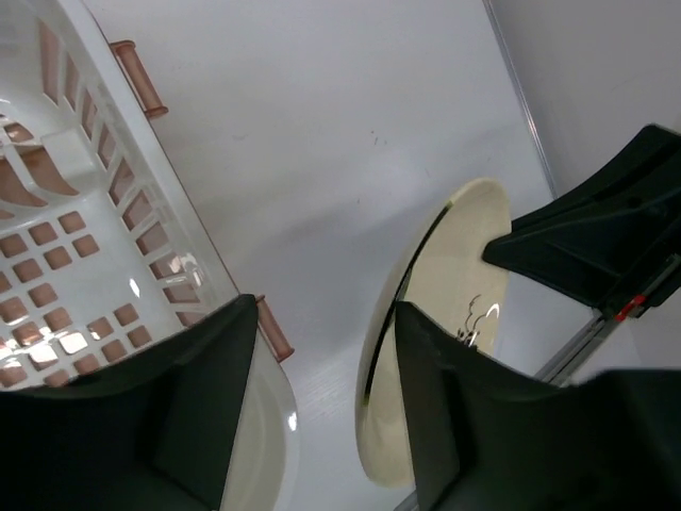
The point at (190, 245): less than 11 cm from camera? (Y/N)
N

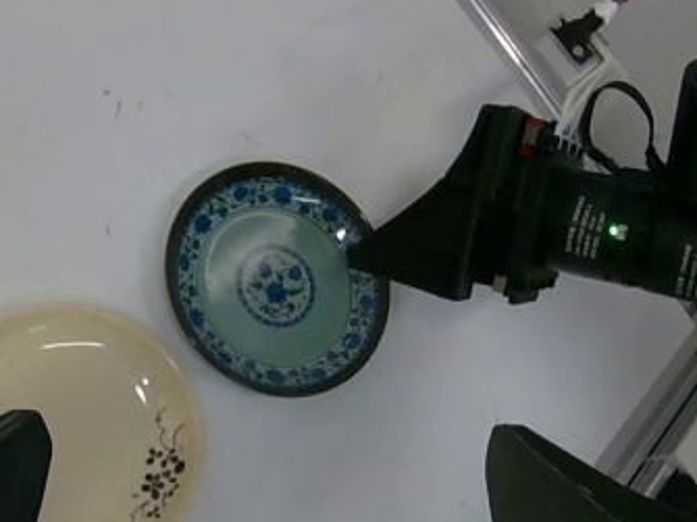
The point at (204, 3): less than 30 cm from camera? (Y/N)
N

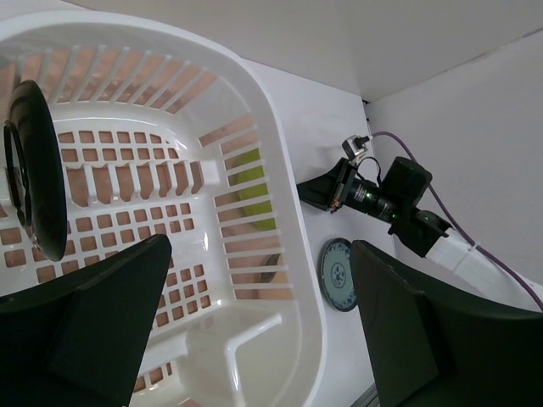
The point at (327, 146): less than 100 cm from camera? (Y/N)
Y

